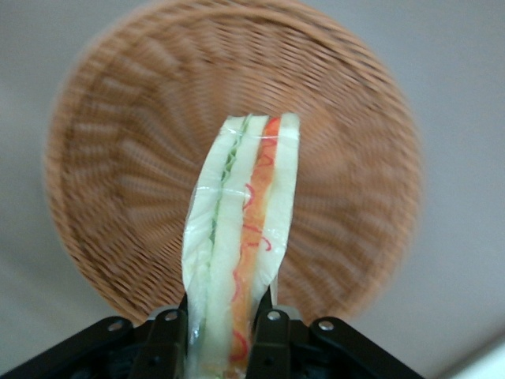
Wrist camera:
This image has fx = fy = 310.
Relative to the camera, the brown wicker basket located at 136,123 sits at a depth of 272 millimeters.
